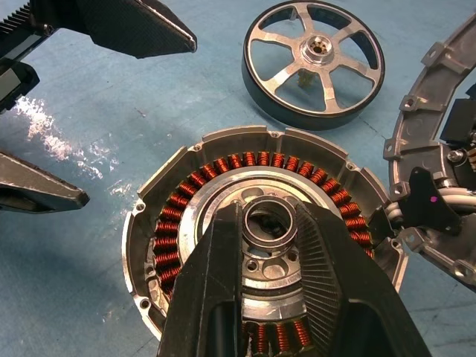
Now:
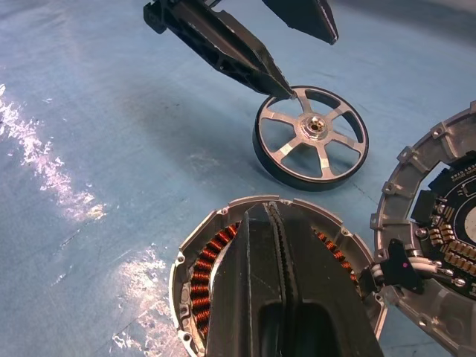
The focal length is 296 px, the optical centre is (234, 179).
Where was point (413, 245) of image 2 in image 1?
[445, 172]
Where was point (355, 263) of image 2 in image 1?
[363, 204]
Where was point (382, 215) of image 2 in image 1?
[400, 140]
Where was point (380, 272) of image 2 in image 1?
[398, 212]
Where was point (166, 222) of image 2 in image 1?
[137, 166]
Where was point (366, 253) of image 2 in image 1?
[378, 191]
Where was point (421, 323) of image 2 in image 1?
[457, 273]
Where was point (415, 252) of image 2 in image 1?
[446, 182]
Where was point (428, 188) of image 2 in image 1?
[466, 96]
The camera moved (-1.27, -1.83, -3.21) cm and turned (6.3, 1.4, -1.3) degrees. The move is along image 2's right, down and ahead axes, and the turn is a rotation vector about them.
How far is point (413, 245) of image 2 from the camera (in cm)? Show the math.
Match in image 1: (445, 172)
Lens distortion: small
With the camera's turn undone = (445, 172) rotated by (-6.3, -1.4, 1.3) degrees = (435, 209)
Shift in y = 209 − 245 = -36 px
Pixels from centre = 209 − 179 = 30 px
Depth = (focal length × move down − pixels from centre × move ahead) / shift = (296 × (-1.83) − 30 × (-3.21)) / (-36) = (-541.68 − (-96.3)) / (-36) = -445.38 / (-36) = 12.4 cm
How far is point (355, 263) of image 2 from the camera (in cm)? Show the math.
Match in image 1: (363, 204)
Lens distortion: small
With the camera's turn undone = (363, 204) rotated by (-6.3, -1.4, 1.3) degrees = (355, 240)
Shift in y = 240 − 263 = -23 px
Pixels from centre = 240 − 179 = 61 px
Depth = (focal length × move down − pixels from centre × move ahead) / shift = (296 × (-1.83) − 61 × (-3.21)) / (-23) = (-541.68 − (-195.81)) / (-23) = -345.87 / (-23) = 15.0 cm
